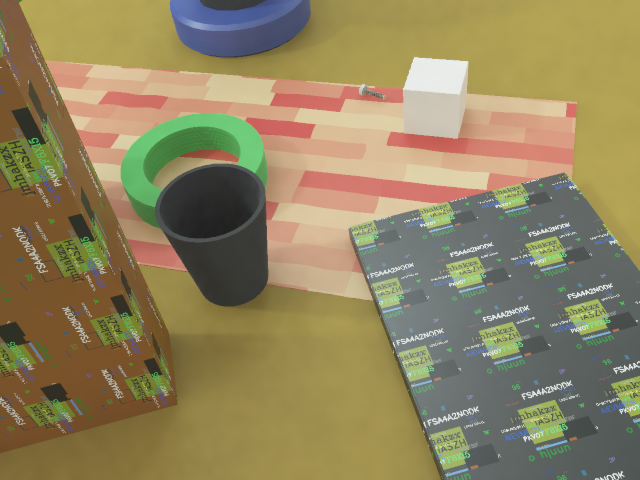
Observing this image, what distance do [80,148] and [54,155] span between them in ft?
0.176

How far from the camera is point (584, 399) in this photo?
1.263ft

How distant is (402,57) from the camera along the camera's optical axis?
0.644 meters

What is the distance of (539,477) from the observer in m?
0.359

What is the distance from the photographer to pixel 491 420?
1.254 feet

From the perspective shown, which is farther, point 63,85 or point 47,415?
point 63,85

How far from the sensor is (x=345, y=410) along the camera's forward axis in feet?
1.342

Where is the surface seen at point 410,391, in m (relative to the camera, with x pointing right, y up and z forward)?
(0.052, -0.087, 0.402)

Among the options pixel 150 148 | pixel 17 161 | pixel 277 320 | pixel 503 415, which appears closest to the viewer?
pixel 17 161

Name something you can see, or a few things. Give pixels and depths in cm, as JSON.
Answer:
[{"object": "cup", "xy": [215, 213], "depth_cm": 47.3}]

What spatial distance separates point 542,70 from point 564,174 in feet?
0.481

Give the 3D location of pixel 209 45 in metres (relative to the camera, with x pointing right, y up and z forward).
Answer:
(-0.105, 0.184, 0.664)

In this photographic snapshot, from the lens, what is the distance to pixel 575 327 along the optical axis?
416 mm

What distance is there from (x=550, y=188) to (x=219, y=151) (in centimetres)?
26.2

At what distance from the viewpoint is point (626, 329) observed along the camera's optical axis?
16.21 inches

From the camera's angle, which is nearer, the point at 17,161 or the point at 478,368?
the point at 17,161

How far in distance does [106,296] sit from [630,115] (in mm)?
430

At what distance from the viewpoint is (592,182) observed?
20.16 inches
